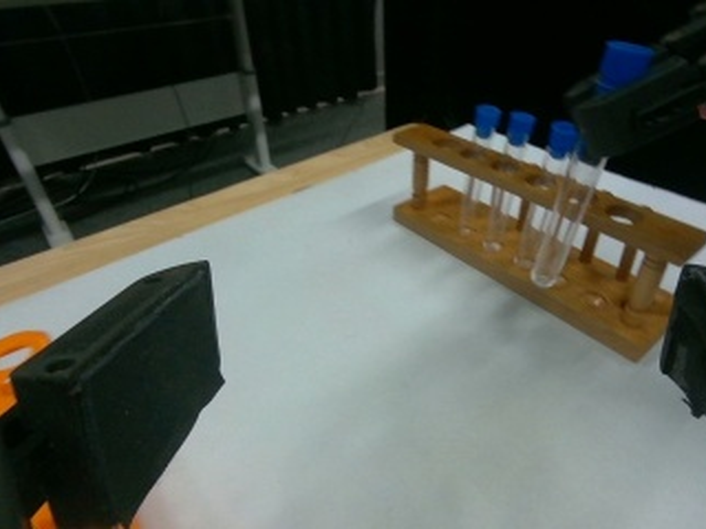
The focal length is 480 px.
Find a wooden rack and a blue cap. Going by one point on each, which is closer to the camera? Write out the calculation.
Wooden rack: pixel (610, 300), depth ≈ 33.6 cm
Blue cap: pixel (627, 58), depth ≈ 17.9 cm
Comparison: 17.9 < 33.6
Closer: blue cap
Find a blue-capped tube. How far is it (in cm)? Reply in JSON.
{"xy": [486, 115], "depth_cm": 33.6}
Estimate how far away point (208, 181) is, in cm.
188.0
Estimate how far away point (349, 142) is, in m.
2.202
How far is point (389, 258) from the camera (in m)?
0.402
